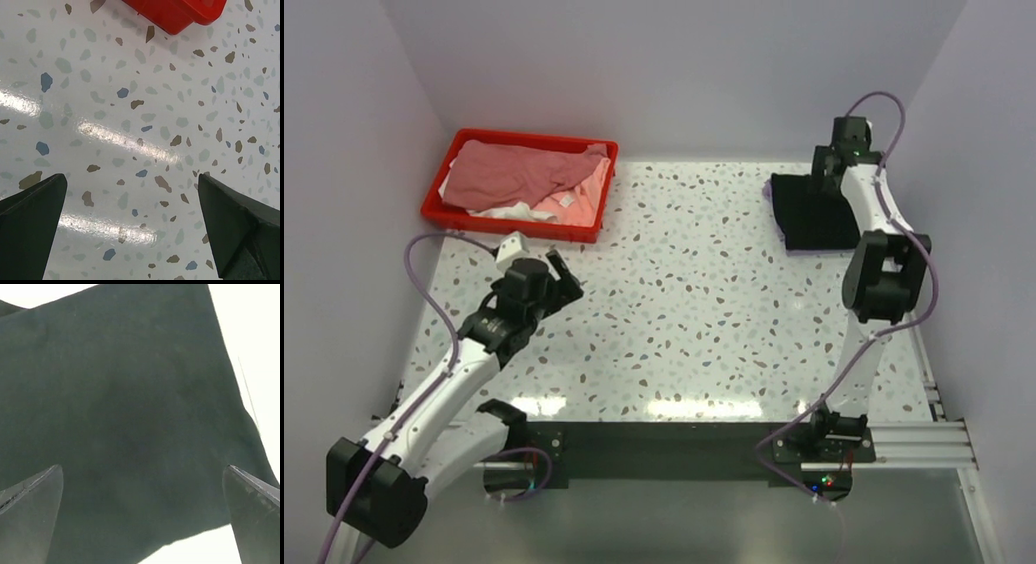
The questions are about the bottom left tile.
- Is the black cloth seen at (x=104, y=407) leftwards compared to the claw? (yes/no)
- yes
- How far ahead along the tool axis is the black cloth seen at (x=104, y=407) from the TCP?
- around 84mm
